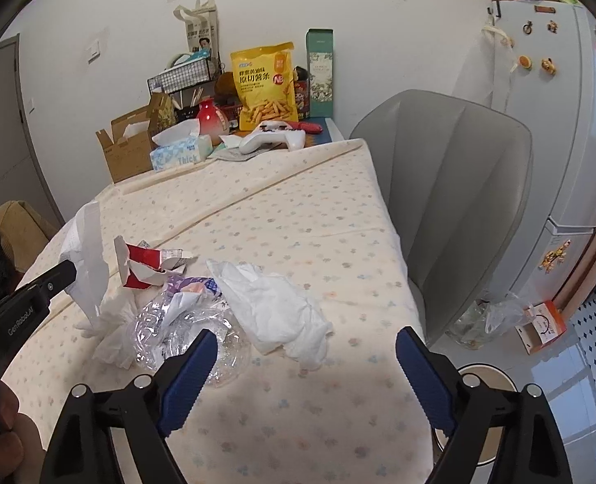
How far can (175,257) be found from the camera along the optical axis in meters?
0.260

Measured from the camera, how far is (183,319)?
0.559 ft

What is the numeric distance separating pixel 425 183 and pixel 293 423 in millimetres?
561

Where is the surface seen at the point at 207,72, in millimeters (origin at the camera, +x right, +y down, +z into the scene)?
(-317, -600, 700)

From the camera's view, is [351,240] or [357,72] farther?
[357,72]

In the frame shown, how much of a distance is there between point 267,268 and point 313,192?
0.167 m

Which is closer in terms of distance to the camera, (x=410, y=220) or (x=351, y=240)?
(x=351, y=240)

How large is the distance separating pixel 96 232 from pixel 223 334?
0.146 meters

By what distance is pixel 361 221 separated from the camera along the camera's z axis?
12.37 inches

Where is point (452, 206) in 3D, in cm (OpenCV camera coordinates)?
(32.8, -8.2, 46.1)

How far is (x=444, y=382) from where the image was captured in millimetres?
63

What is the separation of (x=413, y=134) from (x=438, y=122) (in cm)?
7.2

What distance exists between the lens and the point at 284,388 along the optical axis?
0.161 meters

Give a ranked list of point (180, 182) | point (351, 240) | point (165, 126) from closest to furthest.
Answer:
point (351, 240) < point (180, 182) < point (165, 126)

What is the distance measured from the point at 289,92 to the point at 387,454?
85.7 cm

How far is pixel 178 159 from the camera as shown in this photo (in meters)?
0.525

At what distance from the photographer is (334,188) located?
0.388 m

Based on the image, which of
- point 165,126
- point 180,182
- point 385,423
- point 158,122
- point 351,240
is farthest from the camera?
point 165,126

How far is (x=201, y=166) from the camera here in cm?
51.0

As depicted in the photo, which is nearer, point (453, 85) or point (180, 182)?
point (180, 182)

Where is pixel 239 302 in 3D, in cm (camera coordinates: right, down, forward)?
(-4.3, 4.3, 17.7)

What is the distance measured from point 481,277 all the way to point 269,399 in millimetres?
401

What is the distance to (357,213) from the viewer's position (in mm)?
330
